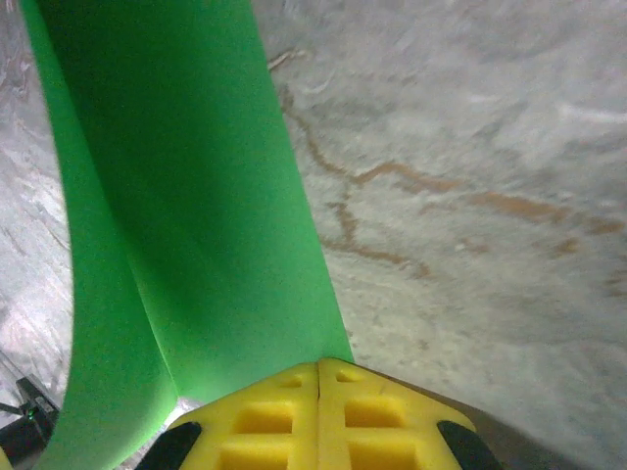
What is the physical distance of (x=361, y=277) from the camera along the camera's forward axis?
0.254 ft

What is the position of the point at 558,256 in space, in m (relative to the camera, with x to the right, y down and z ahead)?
(0.034, 0.003, 0.053)

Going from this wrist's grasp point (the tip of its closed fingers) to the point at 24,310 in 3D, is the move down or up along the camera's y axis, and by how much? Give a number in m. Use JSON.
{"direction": "down", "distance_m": 0.031}

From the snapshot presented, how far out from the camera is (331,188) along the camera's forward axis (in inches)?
2.96

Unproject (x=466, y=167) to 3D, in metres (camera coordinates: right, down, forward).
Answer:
(0.023, -0.010, 0.058)

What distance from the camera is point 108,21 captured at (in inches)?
4.10

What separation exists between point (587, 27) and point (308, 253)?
5.9 cm

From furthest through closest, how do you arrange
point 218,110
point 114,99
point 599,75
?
point 114,99 > point 218,110 > point 599,75

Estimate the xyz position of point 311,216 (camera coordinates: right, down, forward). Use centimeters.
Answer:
(-0.1, -0.4, 8.1)

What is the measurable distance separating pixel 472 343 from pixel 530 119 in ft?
0.123

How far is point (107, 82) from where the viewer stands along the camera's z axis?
0.114m

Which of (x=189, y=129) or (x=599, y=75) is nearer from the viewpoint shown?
(x=599, y=75)

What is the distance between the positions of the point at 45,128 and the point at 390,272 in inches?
6.53

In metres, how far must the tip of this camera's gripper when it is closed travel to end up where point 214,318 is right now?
0.042

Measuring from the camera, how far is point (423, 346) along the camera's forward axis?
73 mm

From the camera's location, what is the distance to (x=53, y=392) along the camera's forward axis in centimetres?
36.9

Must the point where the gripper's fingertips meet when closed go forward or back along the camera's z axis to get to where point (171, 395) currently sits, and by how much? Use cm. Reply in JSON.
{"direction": "forward", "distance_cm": 6.0}

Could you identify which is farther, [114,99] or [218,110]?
[114,99]

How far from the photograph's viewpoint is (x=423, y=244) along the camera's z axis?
6.6 centimetres

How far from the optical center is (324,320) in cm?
8.7

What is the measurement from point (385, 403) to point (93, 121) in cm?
12.3

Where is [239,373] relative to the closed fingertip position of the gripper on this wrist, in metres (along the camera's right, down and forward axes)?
(-0.025, 0.008, 0.026)

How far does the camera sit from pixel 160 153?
10.8 centimetres

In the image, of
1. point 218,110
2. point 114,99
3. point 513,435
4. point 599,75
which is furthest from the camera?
point 114,99

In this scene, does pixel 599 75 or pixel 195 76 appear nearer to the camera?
pixel 599 75

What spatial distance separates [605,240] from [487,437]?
0.140 feet

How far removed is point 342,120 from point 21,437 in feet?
1.589
